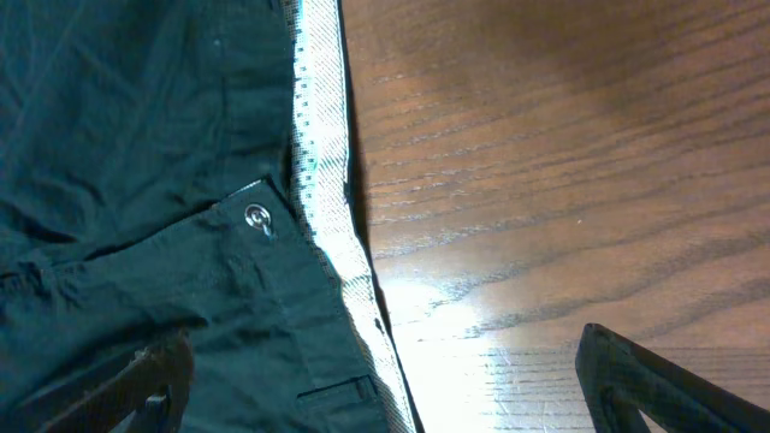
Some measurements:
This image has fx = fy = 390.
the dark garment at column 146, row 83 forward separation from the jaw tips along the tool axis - 17.7 centimeters
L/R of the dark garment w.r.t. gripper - Left
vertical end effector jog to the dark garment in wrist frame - Up by 4.6 centimeters
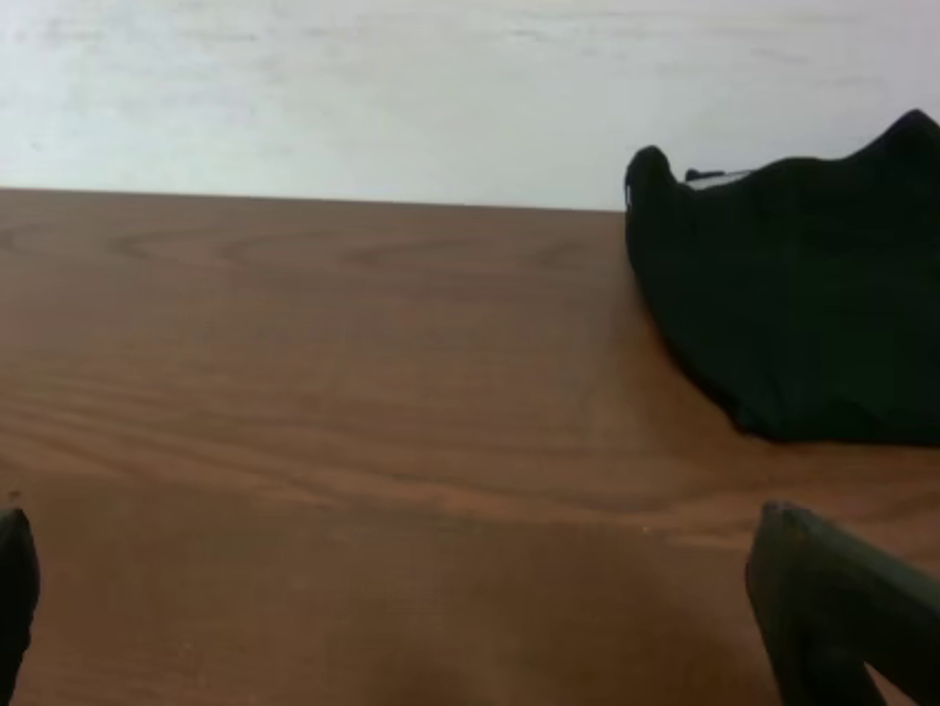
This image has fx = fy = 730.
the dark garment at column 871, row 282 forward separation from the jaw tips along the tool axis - 31.9 centimeters
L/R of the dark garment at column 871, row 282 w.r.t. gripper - Right
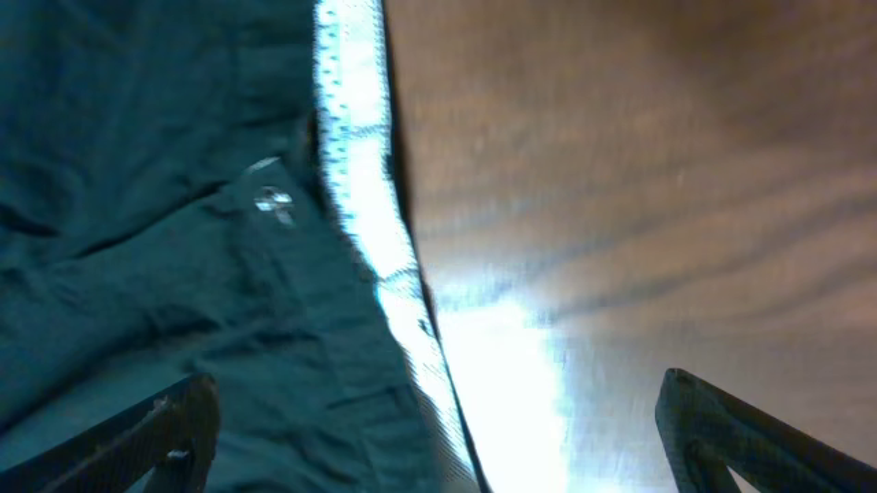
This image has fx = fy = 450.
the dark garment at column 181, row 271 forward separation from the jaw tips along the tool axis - 14.4 centimeters
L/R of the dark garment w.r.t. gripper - Left
